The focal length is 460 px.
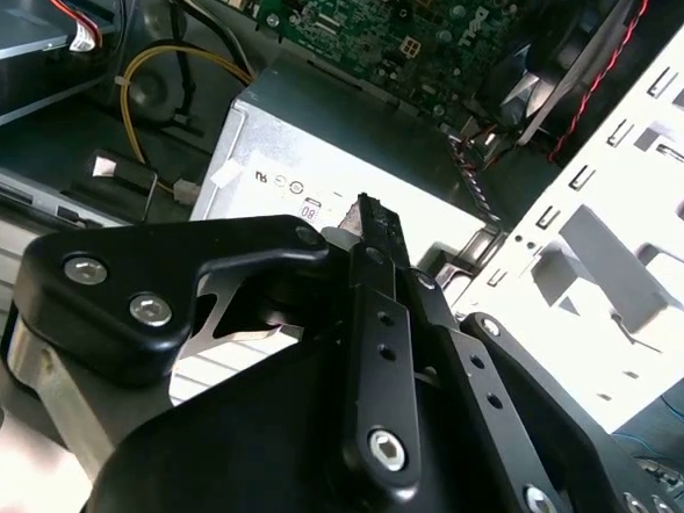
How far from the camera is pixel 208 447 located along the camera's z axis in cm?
6.2

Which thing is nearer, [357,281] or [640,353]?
[357,281]

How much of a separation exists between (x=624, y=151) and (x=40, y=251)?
206mm

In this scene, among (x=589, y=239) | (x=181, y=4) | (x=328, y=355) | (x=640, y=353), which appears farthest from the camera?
(x=640, y=353)

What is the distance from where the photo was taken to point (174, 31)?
0.317 metres

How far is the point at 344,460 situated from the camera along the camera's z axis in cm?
6.2

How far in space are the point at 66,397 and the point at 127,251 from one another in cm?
2.7

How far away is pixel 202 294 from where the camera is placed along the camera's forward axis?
92 mm

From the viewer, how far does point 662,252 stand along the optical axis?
395 millimetres

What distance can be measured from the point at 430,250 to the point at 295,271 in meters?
0.135

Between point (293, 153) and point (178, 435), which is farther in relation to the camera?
point (293, 153)

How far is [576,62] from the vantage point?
182 mm

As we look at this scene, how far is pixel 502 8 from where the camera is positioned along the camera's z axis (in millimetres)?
298

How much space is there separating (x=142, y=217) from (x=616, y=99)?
0.220 m

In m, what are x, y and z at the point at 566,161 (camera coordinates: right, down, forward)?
(0.097, -0.041, 0.198)

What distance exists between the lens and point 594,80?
0.183m

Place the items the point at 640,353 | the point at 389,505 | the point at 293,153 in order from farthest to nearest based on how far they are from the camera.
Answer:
1. the point at 640,353
2. the point at 293,153
3. the point at 389,505

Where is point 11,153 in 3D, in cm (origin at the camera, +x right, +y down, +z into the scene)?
(-17.8, -5.5, 24.3)

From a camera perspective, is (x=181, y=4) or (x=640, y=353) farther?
(x=640, y=353)

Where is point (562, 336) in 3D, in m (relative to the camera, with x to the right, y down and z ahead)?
(0.223, 0.080, 0.464)

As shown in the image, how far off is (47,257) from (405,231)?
17.3cm

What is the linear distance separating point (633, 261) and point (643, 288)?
1.22 inches

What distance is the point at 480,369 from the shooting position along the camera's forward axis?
0.092 metres
